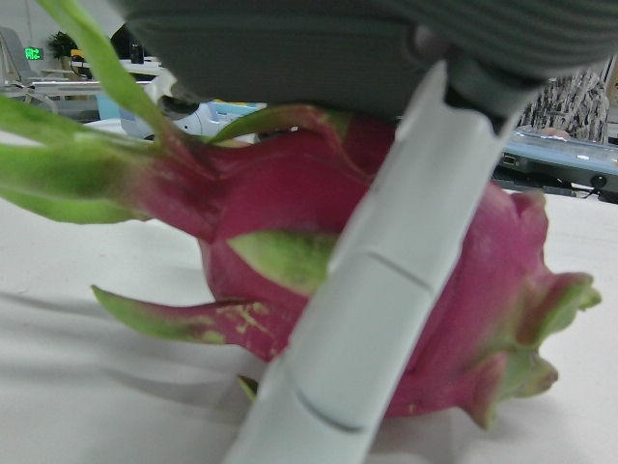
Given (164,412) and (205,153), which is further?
(164,412)

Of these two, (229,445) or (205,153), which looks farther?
(229,445)

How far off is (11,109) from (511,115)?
0.110 meters

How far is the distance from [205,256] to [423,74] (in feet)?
0.226

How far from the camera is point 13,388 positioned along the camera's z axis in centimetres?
15.4

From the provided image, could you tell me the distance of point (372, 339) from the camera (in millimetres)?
66

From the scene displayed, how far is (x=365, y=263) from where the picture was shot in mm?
68

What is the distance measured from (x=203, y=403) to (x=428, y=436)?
0.254ft

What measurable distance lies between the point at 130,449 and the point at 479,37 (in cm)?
14.3

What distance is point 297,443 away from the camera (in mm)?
67

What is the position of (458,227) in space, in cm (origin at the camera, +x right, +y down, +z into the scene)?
(2.3, 0.0, 6.8)

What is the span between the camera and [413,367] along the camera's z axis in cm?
11.6

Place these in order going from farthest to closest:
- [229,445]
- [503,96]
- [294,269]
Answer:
[229,445] → [294,269] → [503,96]

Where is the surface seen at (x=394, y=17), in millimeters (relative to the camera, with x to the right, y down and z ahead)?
(13, -33, 69)

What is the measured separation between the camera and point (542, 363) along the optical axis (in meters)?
0.127

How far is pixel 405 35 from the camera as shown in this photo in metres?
0.072

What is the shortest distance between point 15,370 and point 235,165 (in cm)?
12.3

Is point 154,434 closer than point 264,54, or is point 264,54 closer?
point 264,54

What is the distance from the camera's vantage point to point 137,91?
113 mm

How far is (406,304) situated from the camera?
0.067 metres

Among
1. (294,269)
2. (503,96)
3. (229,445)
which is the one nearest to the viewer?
(503,96)

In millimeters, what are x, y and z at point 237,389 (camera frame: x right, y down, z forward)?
(-27, 58, 163)

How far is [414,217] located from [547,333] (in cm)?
7.0
